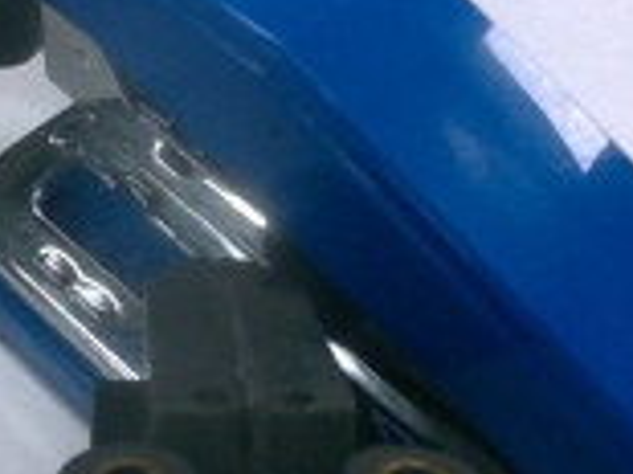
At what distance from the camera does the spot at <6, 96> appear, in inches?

6.1 inches

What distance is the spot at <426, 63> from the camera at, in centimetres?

8.8 centimetres

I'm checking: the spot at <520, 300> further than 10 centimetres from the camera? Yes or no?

No

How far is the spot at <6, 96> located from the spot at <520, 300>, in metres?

0.108 metres

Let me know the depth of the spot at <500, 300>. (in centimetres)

8.2 centimetres

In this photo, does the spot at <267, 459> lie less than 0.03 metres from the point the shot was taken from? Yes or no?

No

